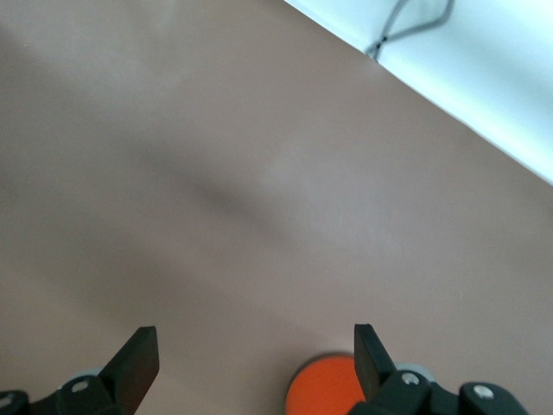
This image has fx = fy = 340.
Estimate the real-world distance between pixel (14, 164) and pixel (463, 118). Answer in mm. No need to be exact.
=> The distance from pixel (14, 164) to pixel (463, 118) is 770 millimeters.
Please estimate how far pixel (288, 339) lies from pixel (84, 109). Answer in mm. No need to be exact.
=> Pixel (288, 339) and pixel (84, 109) are 528 millimeters apart.
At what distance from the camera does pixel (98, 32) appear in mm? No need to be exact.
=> Relative to the camera, pixel (98, 32) sits at a depth of 562 millimeters.
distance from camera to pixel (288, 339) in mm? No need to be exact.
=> Pixel (288, 339) lies at roughly 575 millimeters from the camera.
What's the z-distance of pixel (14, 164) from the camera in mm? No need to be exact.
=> Looking through the camera, pixel (14, 164) is about 579 millimeters away.
